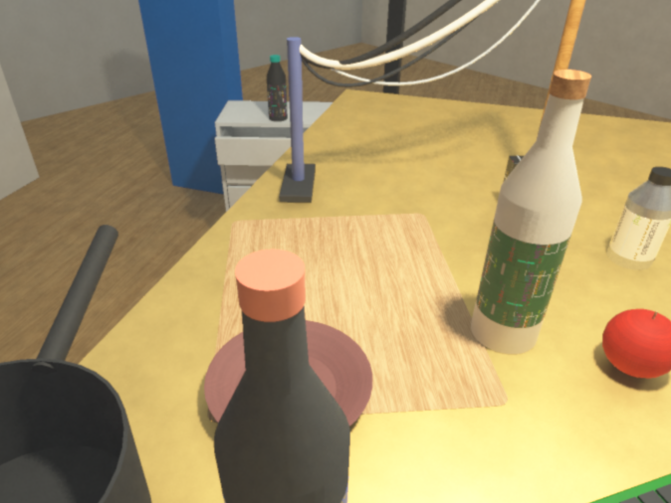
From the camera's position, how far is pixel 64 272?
5.874 ft

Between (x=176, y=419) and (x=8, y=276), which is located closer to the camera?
(x=176, y=419)

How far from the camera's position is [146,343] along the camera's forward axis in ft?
1.99

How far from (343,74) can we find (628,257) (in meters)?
0.49

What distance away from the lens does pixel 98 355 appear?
589 mm

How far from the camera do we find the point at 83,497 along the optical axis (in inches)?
17.53

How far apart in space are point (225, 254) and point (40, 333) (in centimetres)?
109.7

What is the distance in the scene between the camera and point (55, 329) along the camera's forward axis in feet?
1.48

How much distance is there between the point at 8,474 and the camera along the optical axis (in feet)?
1.51

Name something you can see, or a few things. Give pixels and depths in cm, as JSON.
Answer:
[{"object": "bottle", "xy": [644, 221], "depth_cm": 69.9}]

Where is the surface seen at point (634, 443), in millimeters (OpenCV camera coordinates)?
(285, 184, 507)

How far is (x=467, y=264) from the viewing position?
743mm

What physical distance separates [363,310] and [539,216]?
0.25m

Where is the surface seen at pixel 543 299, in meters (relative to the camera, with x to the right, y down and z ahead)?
(0.219, 0.051, 0.561)

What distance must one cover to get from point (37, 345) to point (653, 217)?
60.96 inches

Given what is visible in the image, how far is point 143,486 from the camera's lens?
40.9 centimetres
